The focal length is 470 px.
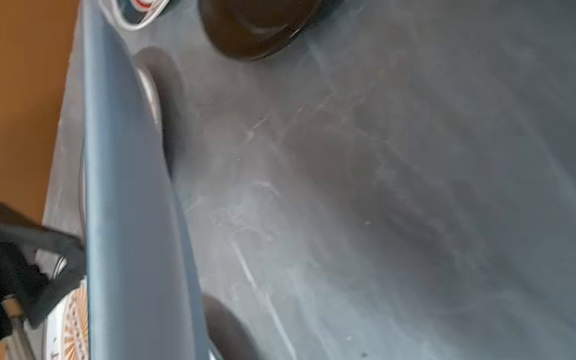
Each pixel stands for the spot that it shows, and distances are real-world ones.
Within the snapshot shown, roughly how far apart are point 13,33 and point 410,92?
0.594 m

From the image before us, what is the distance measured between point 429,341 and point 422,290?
18 millimetres

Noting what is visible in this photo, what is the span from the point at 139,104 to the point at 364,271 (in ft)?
0.569

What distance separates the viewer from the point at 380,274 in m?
0.236

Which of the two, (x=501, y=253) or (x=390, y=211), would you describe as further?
(x=390, y=211)

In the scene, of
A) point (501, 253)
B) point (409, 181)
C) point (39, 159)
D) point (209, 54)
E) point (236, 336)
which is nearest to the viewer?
point (501, 253)

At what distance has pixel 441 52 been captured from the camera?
21.8cm

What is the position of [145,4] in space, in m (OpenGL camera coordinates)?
(-0.137, 0.158, -0.425)

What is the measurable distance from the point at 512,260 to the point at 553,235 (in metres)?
0.016

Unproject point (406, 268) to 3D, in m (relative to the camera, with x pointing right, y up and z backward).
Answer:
(0.048, -0.034, -0.227)

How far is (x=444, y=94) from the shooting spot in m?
0.217

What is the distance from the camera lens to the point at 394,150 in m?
0.234

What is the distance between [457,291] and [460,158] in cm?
4.9

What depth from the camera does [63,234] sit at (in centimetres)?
20.7

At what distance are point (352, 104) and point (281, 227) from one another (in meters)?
0.079

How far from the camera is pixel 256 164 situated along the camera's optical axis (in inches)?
11.94

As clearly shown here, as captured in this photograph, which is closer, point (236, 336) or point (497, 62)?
point (497, 62)

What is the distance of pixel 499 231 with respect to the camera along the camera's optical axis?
0.201 metres

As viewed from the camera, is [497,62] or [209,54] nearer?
[497,62]

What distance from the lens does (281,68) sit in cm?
29.3

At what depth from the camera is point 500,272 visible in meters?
0.200

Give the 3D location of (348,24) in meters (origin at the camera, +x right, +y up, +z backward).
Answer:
(0.030, 0.078, -0.255)

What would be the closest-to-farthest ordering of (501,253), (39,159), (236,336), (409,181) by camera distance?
1. (501,253)
2. (409,181)
3. (236,336)
4. (39,159)
